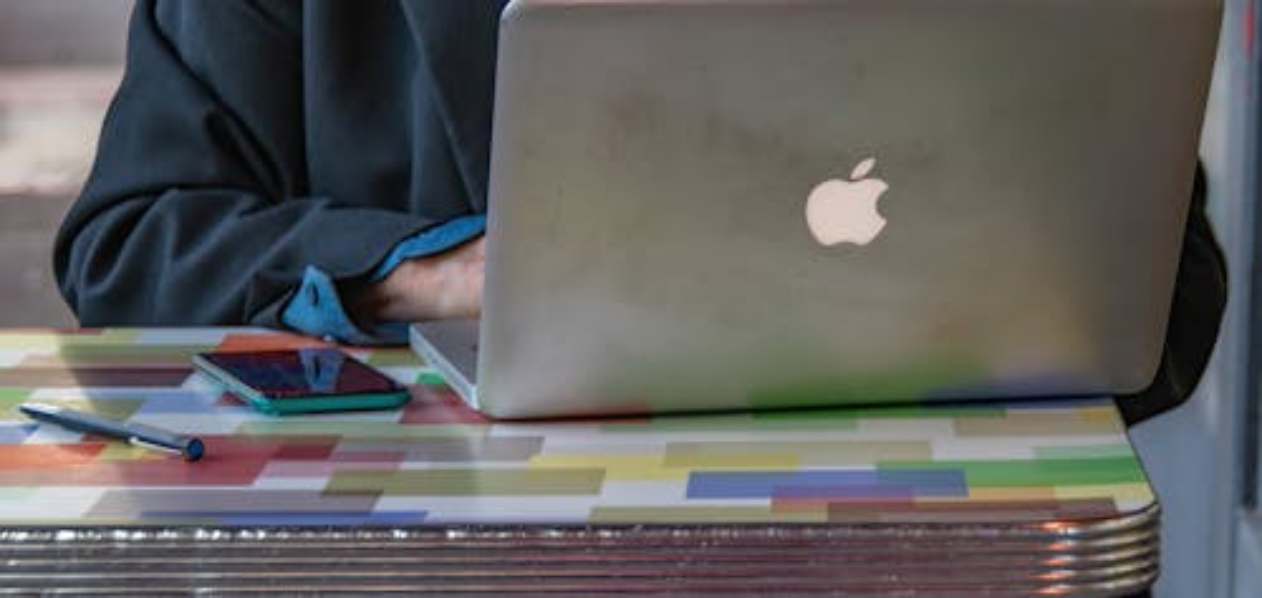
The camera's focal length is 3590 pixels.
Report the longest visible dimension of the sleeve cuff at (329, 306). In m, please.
0.13
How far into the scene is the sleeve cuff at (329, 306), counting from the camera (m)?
2.04
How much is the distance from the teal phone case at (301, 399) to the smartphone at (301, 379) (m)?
0.04
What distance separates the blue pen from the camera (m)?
1.79
